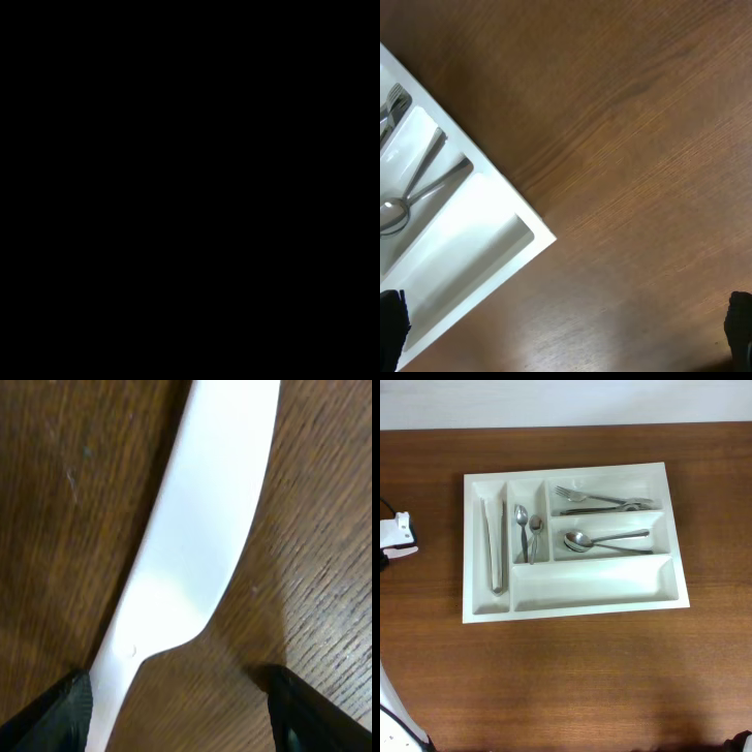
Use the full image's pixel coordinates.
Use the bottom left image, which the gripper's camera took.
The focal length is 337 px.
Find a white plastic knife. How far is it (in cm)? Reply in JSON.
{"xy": [193, 557], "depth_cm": 7.9}
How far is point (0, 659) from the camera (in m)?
0.105
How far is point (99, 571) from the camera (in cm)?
8.5
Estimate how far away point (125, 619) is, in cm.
9.0
